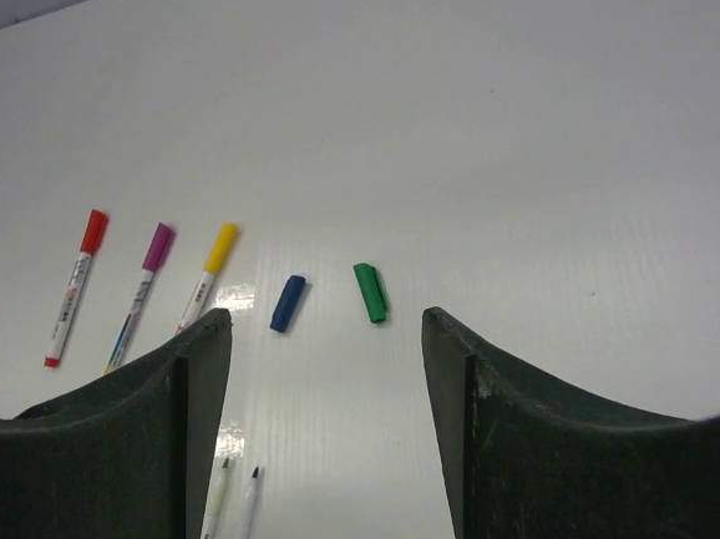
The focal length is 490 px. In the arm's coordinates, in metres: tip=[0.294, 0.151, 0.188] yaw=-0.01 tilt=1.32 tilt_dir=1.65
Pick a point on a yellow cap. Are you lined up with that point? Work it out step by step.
Yellow cap: pixel (228, 232)
Spot straight below the gripper: (428, 399)
Error right in the image ~ -0.142 m
Error up in the image ~ 0.134 m
Image right, in the arm's axes = (cos(yaw), sin(yaw)) = (cos(-0.01), sin(-0.01)) = (1.000, -0.010)
Image up, in the arm's axes = (-sin(yaw), cos(yaw)) = (0.010, 1.000)
Move = error right * image right + error up * image up = -0.142 * (1.000, -0.010) + 0.134 * (0.010, 1.000) = (-0.141, 0.135) m
New position = tip + move = (0.294, 0.151) + (-0.141, 0.135) = (0.153, 0.286) m
Length of the move = sqrt((-0.141)**2 + 0.135**2) = 0.195 m
Lined up (within 0.02 m)? 0.195 >= 0.02, so no
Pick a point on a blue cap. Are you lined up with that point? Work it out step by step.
Blue cap: pixel (292, 291)
Spot straight below the gripper: (428, 399)
Error right in the image ~ -0.087 m
Error up in the image ~ 0.077 m
Image right, in the arm's axes = (cos(yaw), sin(yaw)) = (cos(-0.01), sin(-0.01)) = (1.000, -0.010)
Image up, in the arm's axes = (-sin(yaw), cos(yaw)) = (0.010, 1.000)
Move = error right * image right + error up * image up = -0.087 * (1.000, -0.010) + 0.077 * (0.010, 1.000) = (-0.086, 0.078) m
New position = tip + move = (0.294, 0.151) + (-0.086, 0.078) = (0.208, 0.229) m
Length of the move = sqrt((-0.086)**2 + 0.078**2) = 0.116 m
Lined up (within 0.02 m)? 0.116 >= 0.02, so no
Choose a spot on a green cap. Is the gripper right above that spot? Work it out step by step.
Green cap: pixel (366, 275)
Spot straight below the gripper: (428, 399)
Error right in the image ~ -0.032 m
Error up in the image ~ 0.081 m
Image right, in the arm's axes = (cos(yaw), sin(yaw)) = (cos(-0.01), sin(-0.01)) = (1.000, -0.010)
Image up, in the arm's axes = (-sin(yaw), cos(yaw)) = (0.010, 1.000)
Move = error right * image right + error up * image up = -0.032 * (1.000, -0.010) + 0.081 * (0.010, 1.000) = (-0.031, 0.081) m
New position = tip + move = (0.294, 0.151) + (-0.031, 0.081) = (0.263, 0.232) m
Length of the move = sqrt((-0.031)**2 + 0.081**2) = 0.087 m
Lined up (within 0.02 m)? 0.087 >= 0.02, so no
